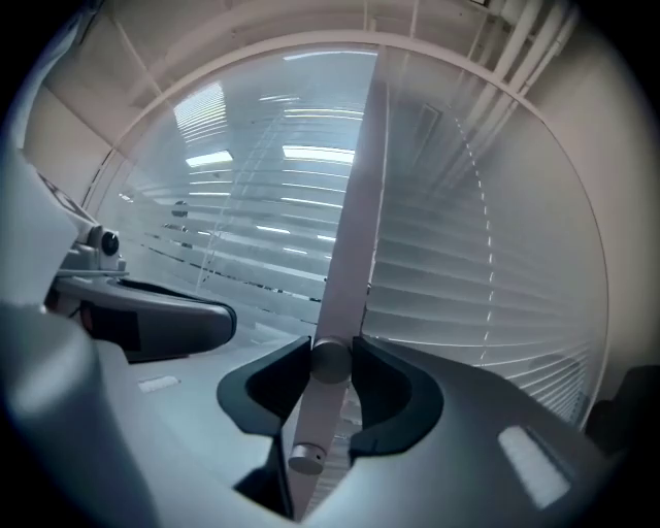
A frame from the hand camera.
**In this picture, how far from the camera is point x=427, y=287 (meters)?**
Close to 0.140 metres.

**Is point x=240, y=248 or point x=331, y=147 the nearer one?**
Point x=240, y=248, I think.

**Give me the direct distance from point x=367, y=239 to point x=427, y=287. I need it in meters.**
Estimated: 0.084 metres.

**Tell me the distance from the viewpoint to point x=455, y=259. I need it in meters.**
About 0.145 metres.

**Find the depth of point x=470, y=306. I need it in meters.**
Looks like 0.133 metres.

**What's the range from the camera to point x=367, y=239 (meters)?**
Estimated at 0.117 metres.

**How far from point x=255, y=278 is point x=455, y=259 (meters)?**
About 0.219 metres.

